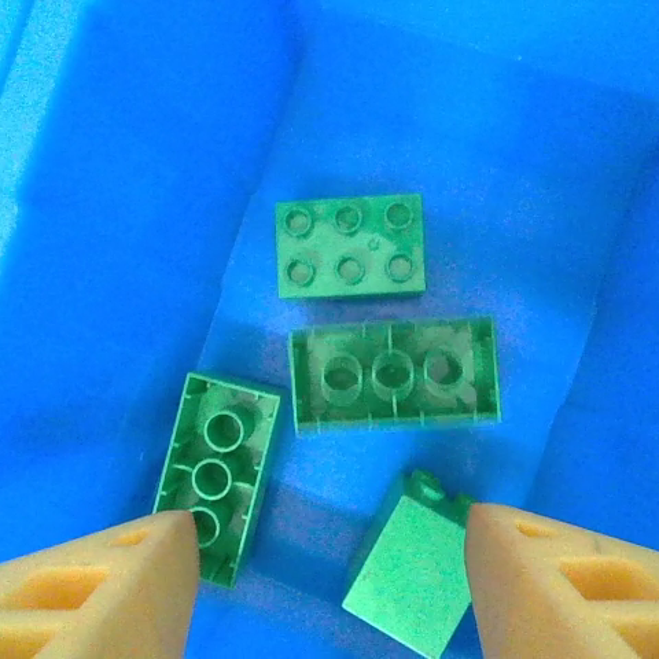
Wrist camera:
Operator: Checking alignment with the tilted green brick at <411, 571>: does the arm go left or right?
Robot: Confirmed: right.
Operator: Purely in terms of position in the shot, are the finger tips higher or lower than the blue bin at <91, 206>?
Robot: In the shot, the finger tips appear lower than the blue bin at <91, 206>.
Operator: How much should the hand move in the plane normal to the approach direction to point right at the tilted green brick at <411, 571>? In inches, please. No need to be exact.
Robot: Move the gripper 1 in right and 2 in down.
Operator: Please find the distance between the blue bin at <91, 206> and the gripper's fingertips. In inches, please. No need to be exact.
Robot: 3 in.
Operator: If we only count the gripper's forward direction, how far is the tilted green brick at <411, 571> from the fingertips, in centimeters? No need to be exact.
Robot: Approx. 4 cm.
